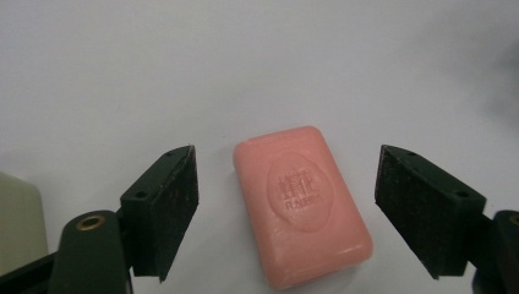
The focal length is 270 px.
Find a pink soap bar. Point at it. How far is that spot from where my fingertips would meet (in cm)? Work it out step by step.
Where the fingertips would meet: at (282, 164), depth ≈ 11.4 cm
Pink soap bar: at (309, 227), depth ≈ 12.3 cm
Ahead = object depth - fingertip depth = 12.3 - 11.4 = 0.9 cm
Right of the fingertips ≈ 1.3 cm
Down from the fingertips ≈ 3.0 cm
Distance = √(ahead² + right² + down²) = √(0.9² + 1.3² + 3.0²) = 3.4 cm
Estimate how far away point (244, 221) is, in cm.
15.2
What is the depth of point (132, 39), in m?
0.230
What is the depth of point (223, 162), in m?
0.171
